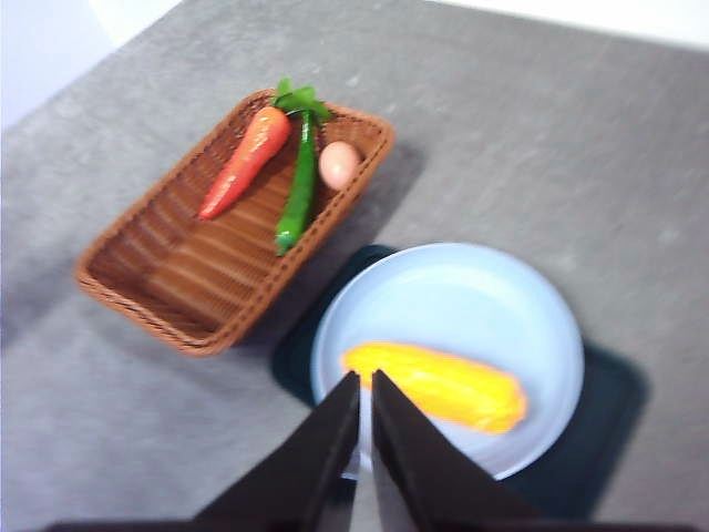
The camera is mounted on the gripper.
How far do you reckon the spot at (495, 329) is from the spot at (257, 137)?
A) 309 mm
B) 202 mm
A) 309 mm
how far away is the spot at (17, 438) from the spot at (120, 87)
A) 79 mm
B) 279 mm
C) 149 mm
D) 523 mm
D) 523 mm
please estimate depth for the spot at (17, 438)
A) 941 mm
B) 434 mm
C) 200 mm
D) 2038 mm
B) 434 mm
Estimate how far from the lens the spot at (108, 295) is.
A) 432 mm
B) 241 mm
A) 432 mm
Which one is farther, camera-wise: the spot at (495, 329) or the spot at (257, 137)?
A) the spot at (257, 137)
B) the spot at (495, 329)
A) the spot at (257, 137)
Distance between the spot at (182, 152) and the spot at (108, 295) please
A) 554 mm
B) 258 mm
B) 258 mm
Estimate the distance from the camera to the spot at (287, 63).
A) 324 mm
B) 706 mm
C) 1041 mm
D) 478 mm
B) 706 mm
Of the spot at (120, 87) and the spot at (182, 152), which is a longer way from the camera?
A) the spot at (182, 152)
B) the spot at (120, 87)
B) the spot at (120, 87)
